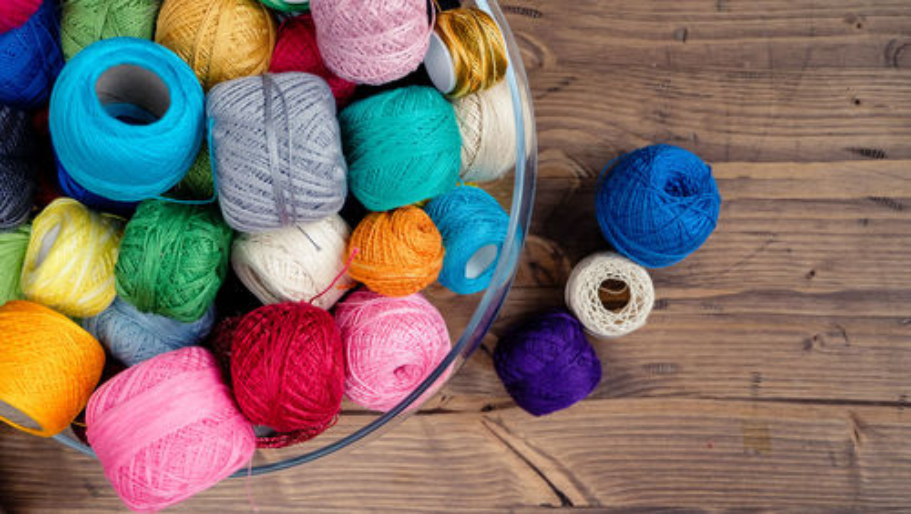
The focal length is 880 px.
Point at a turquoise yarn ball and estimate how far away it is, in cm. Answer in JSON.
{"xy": [401, 146], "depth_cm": 40.8}
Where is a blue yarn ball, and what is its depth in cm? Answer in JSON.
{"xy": [144, 332], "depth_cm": 44.1}
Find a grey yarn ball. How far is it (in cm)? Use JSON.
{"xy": [276, 150], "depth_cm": 38.8}
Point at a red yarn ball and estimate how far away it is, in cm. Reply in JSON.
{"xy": [288, 370], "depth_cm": 39.9}
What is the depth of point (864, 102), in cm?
54.3
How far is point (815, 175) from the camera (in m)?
0.54
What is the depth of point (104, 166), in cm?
37.9
